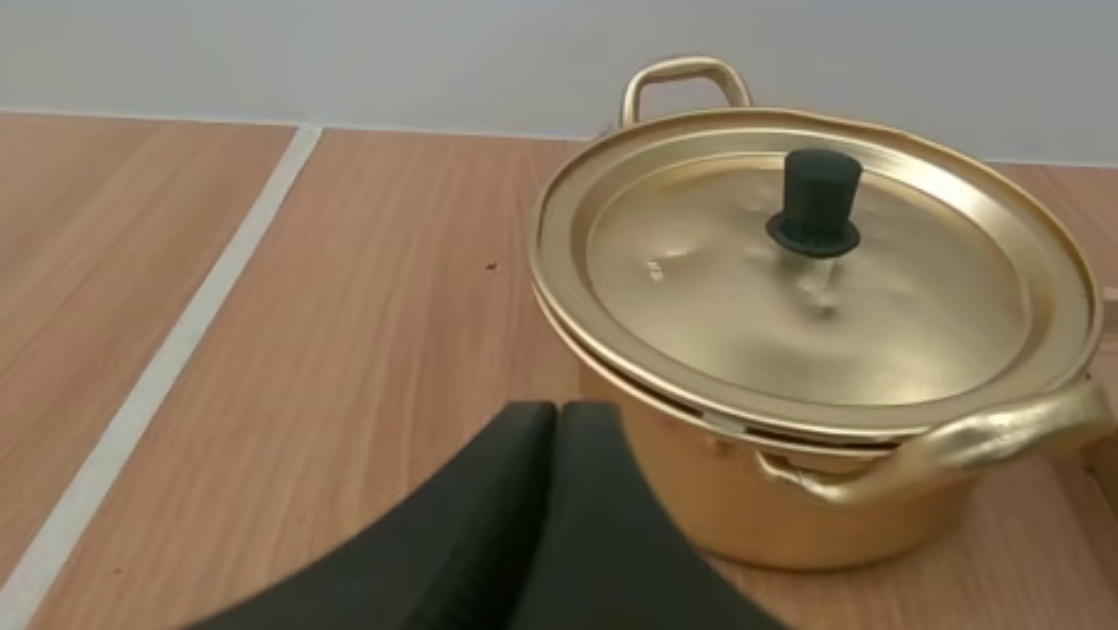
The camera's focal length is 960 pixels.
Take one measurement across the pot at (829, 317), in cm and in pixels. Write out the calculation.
True span ≈ 18.9 cm
Opposite edges: (669, 60), (958, 521)
Span in pixels = sqrt((958 - 669)^2 + (521 - 60)^2) = 544 px
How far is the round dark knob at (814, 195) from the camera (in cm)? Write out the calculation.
True span ≈ 3.1 cm
Opposite edges: (813, 256), (816, 151)
Span in pixels = sqrt((816 - 813)^2 + (256 - 151)^2) = 105 px
Distance from the camera = focal length * true span / span in pixels = 960 * 3.1 / 105 = 28.3 cm
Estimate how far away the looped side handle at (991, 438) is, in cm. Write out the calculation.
True span ≈ 7.4 cm
Opposite edges: (788, 484), (1108, 412)
Span in pixels = sqrt((1108 - 788)^2 + (484 - 412)^2) = 328 px
Distance from the camera = focal length * true span / span in pixels = 960 * 7.4 / 328 = 21.7 cm
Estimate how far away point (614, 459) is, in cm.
10.4
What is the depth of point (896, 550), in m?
0.270
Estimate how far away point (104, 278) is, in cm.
36.9
